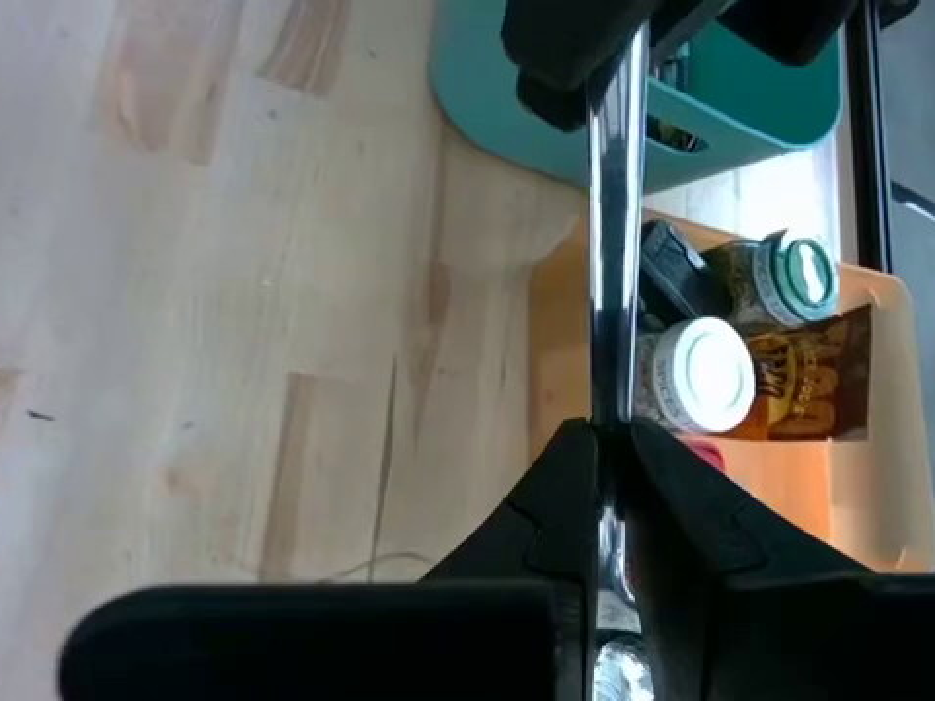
> If a sensor reports each object's distance from the lens in meters, which reading would be lower, the green-lidded jar at (778,271) or the thin shiny metal rod at (616,117)?
The thin shiny metal rod
> Which piece, left or right, would the green-lidded jar at (778,271) land in if the picture were sliced top to bottom at a point between the green-lidded jar at (778,271) and the thin shiny metal rod at (616,117)?
Right
> If the green-lidded jar at (778,271) were pulled directly toward the thin shiny metal rod at (616,117), would it move to the right or left in the image?
Left
> Suppose a lens blur is added that grows stronger with distance from the camera. Which of the green-lidded jar at (778,271) or the thin shiny metal rod at (616,117) would be more blurred?
The green-lidded jar
